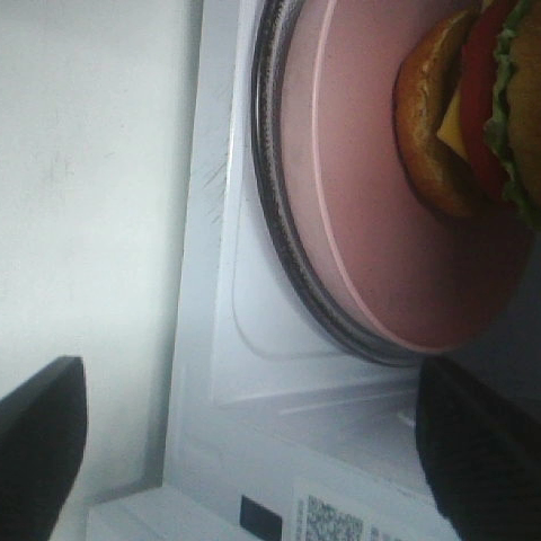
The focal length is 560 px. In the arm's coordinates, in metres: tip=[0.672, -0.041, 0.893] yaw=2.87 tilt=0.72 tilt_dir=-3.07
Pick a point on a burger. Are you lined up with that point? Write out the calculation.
Burger: pixel (491, 112)
Going straight down, the gripper lands at: (21, 285)
Gap right in the image ≈ 0.162 m
Gap up in the image ≈ 0.072 m
Image right, in the arm's axes = (cos(yaw), sin(yaw)) = (cos(2.87), sin(2.87)) = (-0.963, 0.268)
Image up, in the arm's axes = (-sin(yaw), cos(yaw)) = (-0.268, -0.963)
Move = gap right * image right + gap up * image up = 0.162 * (-0.963, 0.268) + 0.072 * (-0.268, -0.963) = (-0.175, -0.026) m
Target = tip + move = (0.672, -0.041) + (-0.175, -0.026) = (0.497, -0.067) m
Distance to move = sqrt((-0.175)^2 + (-0.026)^2) = 0.177 m
Lined up (within 0.02 m)? 0.177 >= 0.02, so no
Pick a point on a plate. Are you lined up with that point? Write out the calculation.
Plate: pixel (390, 237)
Going straight down, the gripper lands at: (21, 285)
Gap right in the image ≈ 0.157 m
Gap up in the image ≈ 0.015 m
Image right, in the arm's axes = (cos(yaw), sin(yaw)) = (cos(2.87), sin(2.87)) = (-0.963, 0.268)
Image up, in the arm's axes = (-sin(yaw), cos(yaw)) = (-0.268, -0.963)
Move = gap right * image right + gap up * image up = 0.157 * (-0.963, 0.268) + 0.015 * (-0.268, -0.963) = (-0.155, 0.028) m
Target = tip + move = (0.672, -0.041) + (-0.155, 0.028) = (0.517, -0.013) m
Distance to move = sqrt((-0.155)^2 + 0.028^2) = 0.158 m
Lined up (within 0.02 m)? 0.158 >= 0.02, so no
